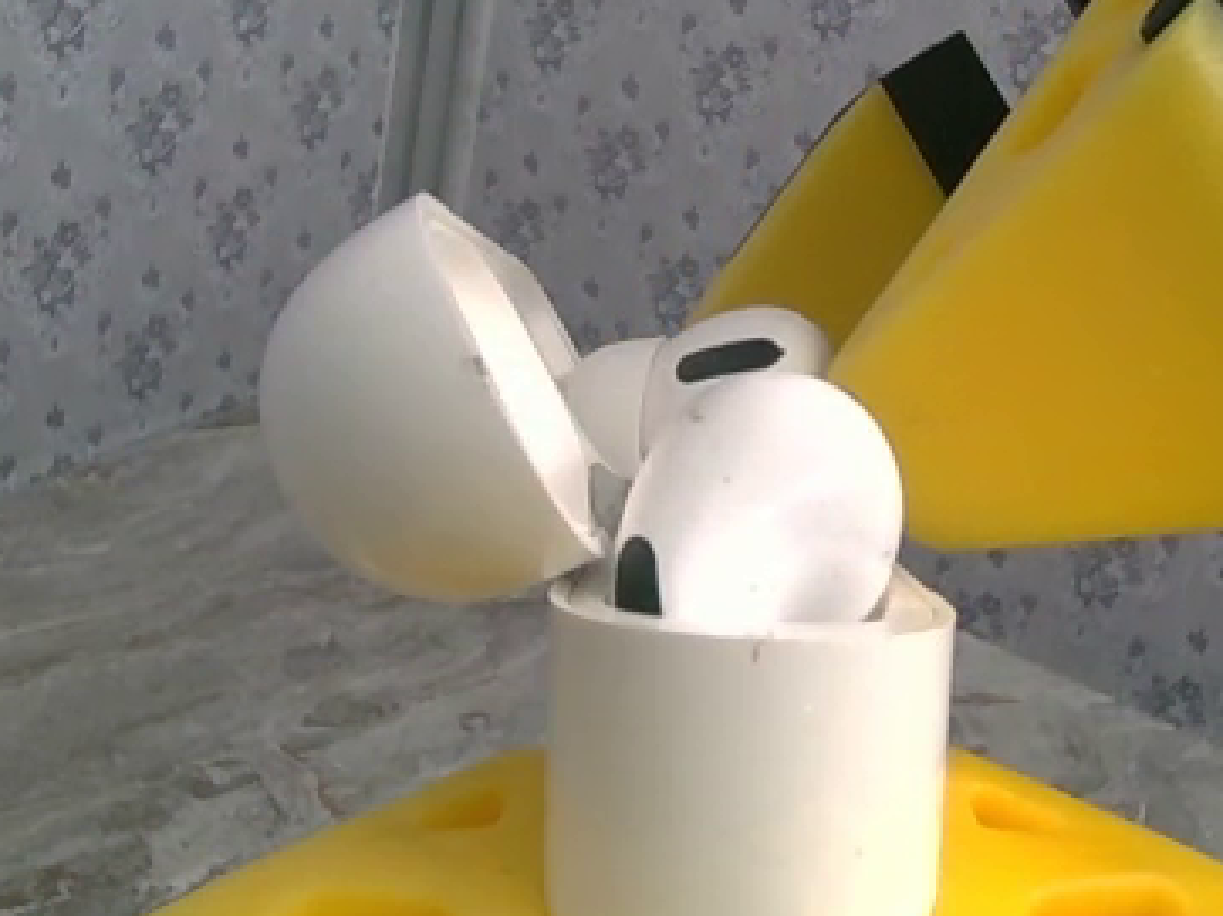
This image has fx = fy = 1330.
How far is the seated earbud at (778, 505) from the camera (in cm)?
6.9
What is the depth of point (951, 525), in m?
0.08
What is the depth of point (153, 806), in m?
0.47
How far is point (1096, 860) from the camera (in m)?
0.07
